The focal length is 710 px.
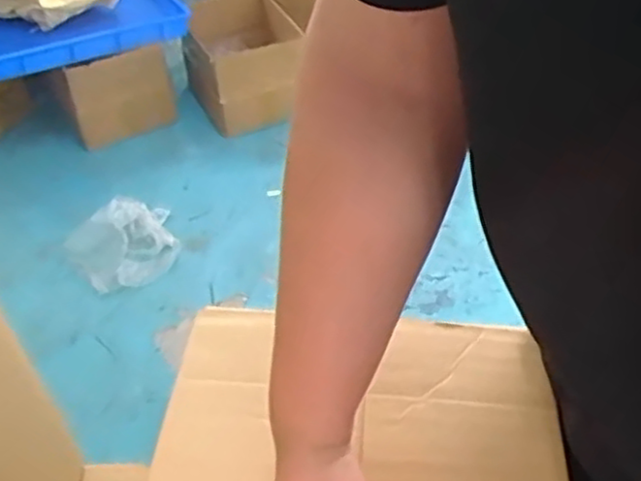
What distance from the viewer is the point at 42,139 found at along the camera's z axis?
88.65 inches

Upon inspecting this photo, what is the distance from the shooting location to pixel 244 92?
210.4cm

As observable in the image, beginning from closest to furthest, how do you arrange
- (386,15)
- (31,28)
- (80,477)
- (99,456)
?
(386,15) < (80,477) < (99,456) < (31,28)

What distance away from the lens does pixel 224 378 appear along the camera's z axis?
0.728m

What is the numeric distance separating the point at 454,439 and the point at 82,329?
1238 millimetres

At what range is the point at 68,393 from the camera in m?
1.589

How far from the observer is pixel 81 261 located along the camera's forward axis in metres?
1.812

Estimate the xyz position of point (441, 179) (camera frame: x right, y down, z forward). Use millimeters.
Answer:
(75, -38, 439)

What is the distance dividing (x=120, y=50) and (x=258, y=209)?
2.018ft

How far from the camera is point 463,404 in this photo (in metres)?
0.678

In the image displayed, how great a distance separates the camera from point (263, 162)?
207.0 centimetres

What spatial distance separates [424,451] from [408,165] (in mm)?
326

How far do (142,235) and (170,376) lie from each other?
1.395ft

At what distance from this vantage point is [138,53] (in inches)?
82.56

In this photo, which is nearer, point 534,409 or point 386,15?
point 386,15

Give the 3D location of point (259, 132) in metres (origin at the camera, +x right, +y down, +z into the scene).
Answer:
(-0.181, -0.322, 2.143)

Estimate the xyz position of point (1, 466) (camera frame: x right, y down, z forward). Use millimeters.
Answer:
(-340, 242, 783)

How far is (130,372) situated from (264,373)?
0.961m

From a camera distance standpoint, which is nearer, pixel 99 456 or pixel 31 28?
pixel 99 456

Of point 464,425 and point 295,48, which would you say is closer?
point 464,425

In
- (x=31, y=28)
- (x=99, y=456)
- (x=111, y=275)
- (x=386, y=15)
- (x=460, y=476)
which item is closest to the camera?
(x=386, y=15)

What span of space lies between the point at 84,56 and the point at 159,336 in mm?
866

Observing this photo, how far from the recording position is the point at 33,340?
5.510 ft
